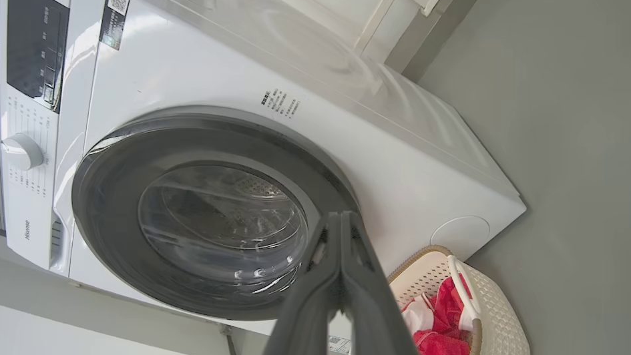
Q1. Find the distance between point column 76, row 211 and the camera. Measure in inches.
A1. Roughly 20.0 inches

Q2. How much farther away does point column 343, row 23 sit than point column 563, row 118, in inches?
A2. Roughly 29.4 inches

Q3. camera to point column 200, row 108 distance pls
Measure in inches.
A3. Roughly 18.0 inches

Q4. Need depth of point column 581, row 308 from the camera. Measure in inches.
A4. Roughly 17.2 inches

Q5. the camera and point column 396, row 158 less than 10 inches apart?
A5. No

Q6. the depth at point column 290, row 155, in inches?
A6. Roughly 17.6 inches

